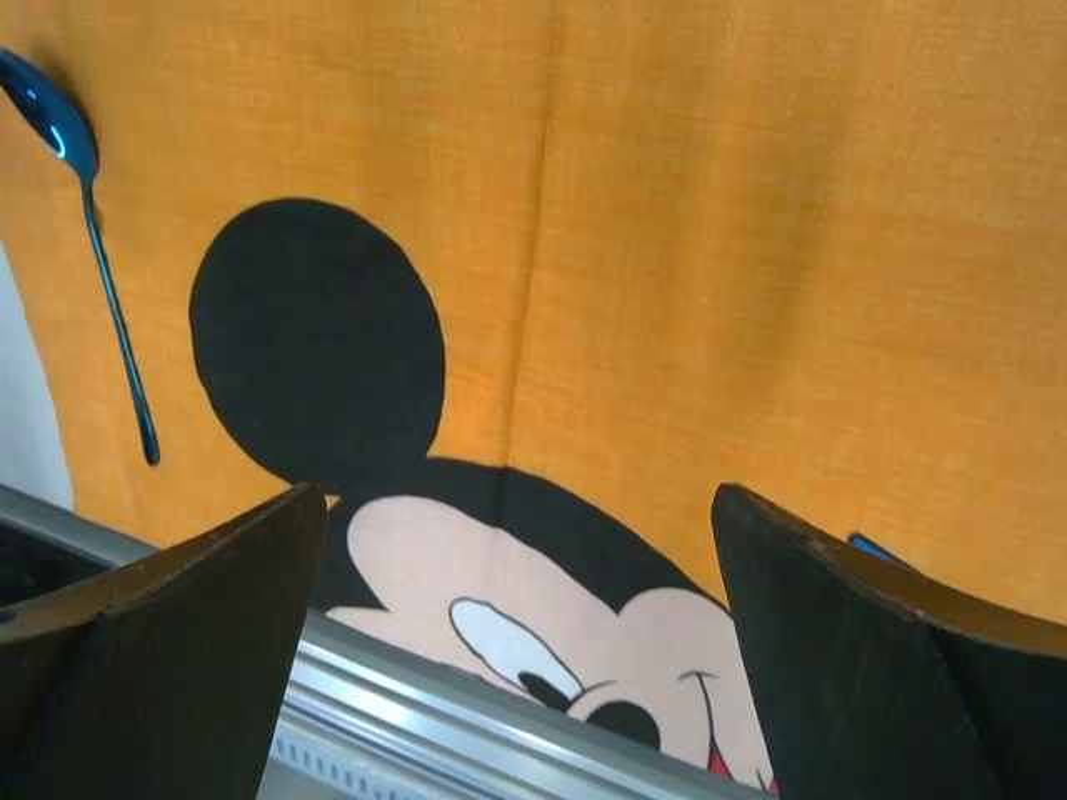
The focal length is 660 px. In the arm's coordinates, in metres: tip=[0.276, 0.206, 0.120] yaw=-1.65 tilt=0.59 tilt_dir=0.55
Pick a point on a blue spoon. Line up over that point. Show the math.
Blue spoon: pixel (35, 95)
Where the gripper would land: (623, 357)
Gap right in the image ≈ -0.247 m
Gap up in the image ≈ 0.087 m
Image right, in the arm's axes = (cos(yaw), sin(yaw)) = (cos(-1.65), sin(-1.65)) = (-0.079, -0.997)
Image up, in the arm's axes = (-sin(yaw), cos(yaw)) = (0.997, -0.079)
Move = gap right · image right + gap up · image up = -0.247 · (-0.079, -0.997) + 0.087 · (0.997, -0.079) = (0.106, 0.239) m
New position = tip + move = (0.276, 0.206) + (0.106, 0.239) = (0.382, 0.445) m
Distance to move = √(0.106² + 0.239²) = 0.261 m
Already lined up (within 0.02 m)? 0.261 ≥ 0.02, so no
